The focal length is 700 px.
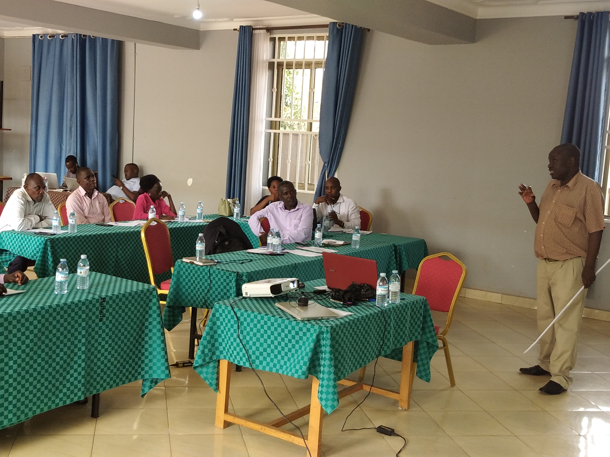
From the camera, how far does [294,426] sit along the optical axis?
3.80m

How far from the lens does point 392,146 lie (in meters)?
7.83

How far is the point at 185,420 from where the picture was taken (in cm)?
379

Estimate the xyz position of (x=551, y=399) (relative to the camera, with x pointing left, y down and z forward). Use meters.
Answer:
(-1.59, 1.11, 4.62)

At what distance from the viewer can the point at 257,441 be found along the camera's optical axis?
142 inches

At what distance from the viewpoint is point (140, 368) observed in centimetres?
381

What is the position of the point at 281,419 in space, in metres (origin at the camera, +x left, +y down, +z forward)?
(0.13, 1.02, 3.73)

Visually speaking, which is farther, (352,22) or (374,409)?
(352,22)

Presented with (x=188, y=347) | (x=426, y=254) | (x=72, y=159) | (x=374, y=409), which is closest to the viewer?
(x=374, y=409)

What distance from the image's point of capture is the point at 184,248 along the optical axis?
6.46m

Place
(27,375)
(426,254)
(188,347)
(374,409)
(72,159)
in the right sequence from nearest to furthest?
(27,375)
(374,409)
(188,347)
(426,254)
(72,159)

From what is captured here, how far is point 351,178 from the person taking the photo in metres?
8.13

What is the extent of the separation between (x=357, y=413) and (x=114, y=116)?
6.93 metres

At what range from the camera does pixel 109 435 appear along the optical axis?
3529 mm

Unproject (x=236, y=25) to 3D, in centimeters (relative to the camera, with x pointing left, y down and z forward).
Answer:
(87, -257, 875)

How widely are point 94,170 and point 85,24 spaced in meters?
2.88

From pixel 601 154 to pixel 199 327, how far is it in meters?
4.18

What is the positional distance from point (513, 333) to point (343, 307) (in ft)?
10.0

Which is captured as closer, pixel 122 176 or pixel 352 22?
pixel 352 22

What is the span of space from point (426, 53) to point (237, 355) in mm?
5052

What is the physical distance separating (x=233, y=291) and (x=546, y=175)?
4.00 meters

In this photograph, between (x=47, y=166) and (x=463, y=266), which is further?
(x=47, y=166)

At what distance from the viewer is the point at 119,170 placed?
32.7 ft
